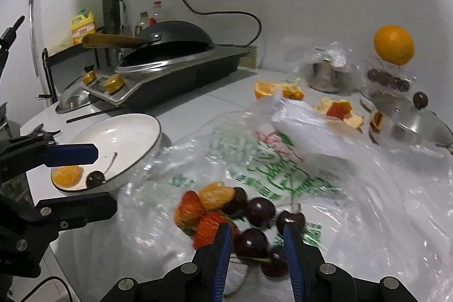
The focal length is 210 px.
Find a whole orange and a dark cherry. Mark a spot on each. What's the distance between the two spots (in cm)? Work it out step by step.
Whole orange: pixel (394, 44), depth ≈ 30.7 cm
Dark cherry: pixel (259, 210), depth ≈ 18.9 cm
Gap in the image plane ≈ 39.9 cm
Depth gap = 30.7 − 18.9 = 11.8 cm
Total distance = √(gap in the image plane² + depth gap²) = √(39.9² + 11.8²) = 41.6 cm
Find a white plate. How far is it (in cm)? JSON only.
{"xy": [130, 135], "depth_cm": 30.1}
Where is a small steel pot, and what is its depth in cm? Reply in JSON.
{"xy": [403, 120], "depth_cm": 26.4}
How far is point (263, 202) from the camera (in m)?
0.19
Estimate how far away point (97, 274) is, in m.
0.14
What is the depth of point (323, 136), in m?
0.19
